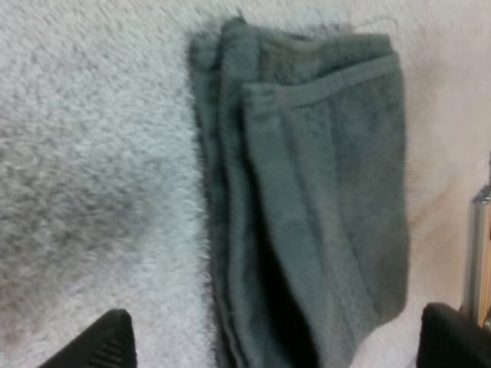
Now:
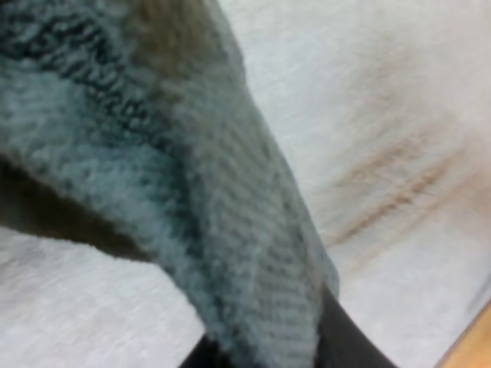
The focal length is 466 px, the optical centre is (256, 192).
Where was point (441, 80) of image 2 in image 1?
[447, 99]
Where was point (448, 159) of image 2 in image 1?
[433, 192]
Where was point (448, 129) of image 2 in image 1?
[440, 157]
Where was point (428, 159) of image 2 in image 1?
[421, 187]
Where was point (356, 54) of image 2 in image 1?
[397, 31]
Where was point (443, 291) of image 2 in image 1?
[397, 346]
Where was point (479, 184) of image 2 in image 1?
[445, 226]
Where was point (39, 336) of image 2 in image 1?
out of view
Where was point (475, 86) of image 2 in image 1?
[465, 116]
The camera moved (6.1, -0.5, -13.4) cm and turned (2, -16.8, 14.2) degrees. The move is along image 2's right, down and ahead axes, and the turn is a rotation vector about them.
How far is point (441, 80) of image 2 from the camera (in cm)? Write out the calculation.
In image 1: (447, 99)
Lens distortion: small
Without the rotation = (447, 99) rotated by (-2, 16.8, -14.2) degrees = (595, 31)
Disparity in x = 595 - 441 = 154 px
Pixels from centre = 595 - 256 = 339 px
Depth = (focal length * move right - pixels from centre * move ahead) / disparity = (466 * 6.1 - 339 * (-13.4)) / 154 = (2842.6 - (-4542.6)) / 154 = 7385.2 / 154 = 48.0 cm
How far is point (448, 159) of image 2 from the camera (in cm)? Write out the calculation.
In image 1: (433, 192)
Lens distortion: small
Without the rotation = (433, 192) rotated by (-2, 16.8, -14.2) degrees = (608, 140)
Disparity in x = 608 - 448 = 160 px
Pixels from centre = 608 - 256 = 352 px
Depth = (focal length * move right - pixels from centre * move ahead) / disparity = (466 * 6.1 - 352 * (-13.4)) / 160 = (2842.6 - (-4716.8)) / 160 = 7559.4 / 160 = 47.2 cm
